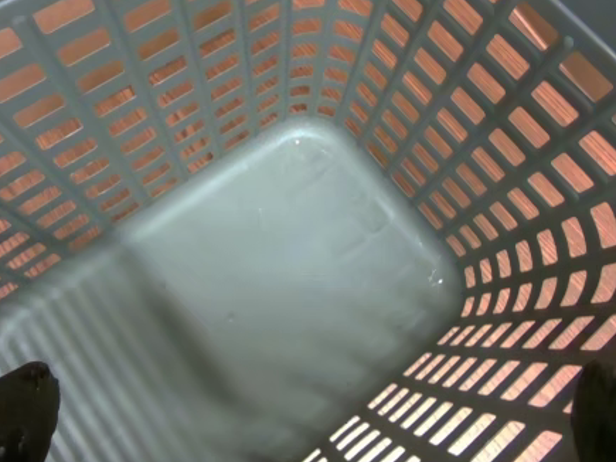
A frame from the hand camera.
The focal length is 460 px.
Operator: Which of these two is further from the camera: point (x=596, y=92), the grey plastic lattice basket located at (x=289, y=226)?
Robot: The grey plastic lattice basket located at (x=289, y=226).
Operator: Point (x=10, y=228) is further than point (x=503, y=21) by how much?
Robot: ~6.6 centimetres.
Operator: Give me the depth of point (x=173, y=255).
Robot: ~38.4 centimetres.
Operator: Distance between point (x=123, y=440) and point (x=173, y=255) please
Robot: ~14.5 centimetres.
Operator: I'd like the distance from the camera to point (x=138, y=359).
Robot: ~36.0 centimetres.
